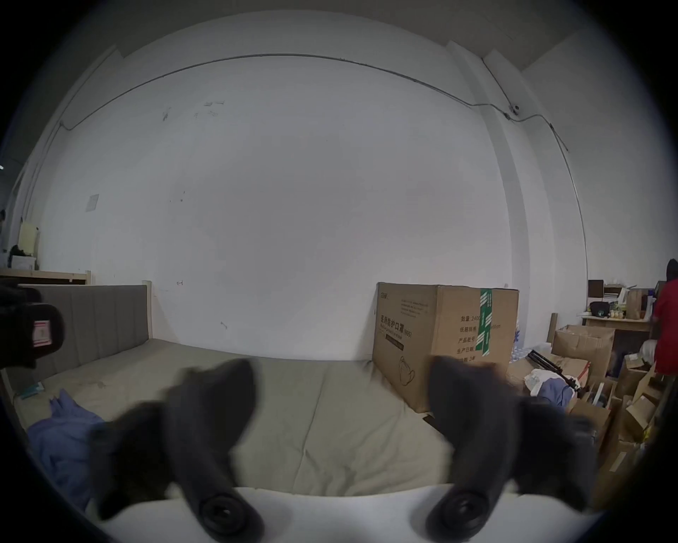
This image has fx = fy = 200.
- Distance of the spot at (493, 221) from the lens? Reply in plain English.
- 1.463 m or so.
- distance the spot at (207, 186) and the spot at (493, 291)
Reply in plain English.
- Looks like 1.685 m.
- Let me check the distance from the spot at (493, 221) to the spot at (358, 225). Reply in plain English.
- Approximately 1.337 m.
- Judging by depth only, is the spot at (493, 291) nearer to the viewer than the spot at (207, 186)?
- Yes.
- How far into the scene is the spot at (287, 410), counting from the camera? Reply in plain English.
- Close to 0.590 m.
- Give the 3D distance separating the spot at (325, 119) and the spot at (222, 188). Reply in plain English.
- Roughly 0.887 m.
- Along the viewing direction, how far away is the spot at (358, 225)? Reply in plain English.
- 1.223 m.
- Depth reading at the spot at (325, 119)? Reply in plain English.
- Estimated at 1.206 m.
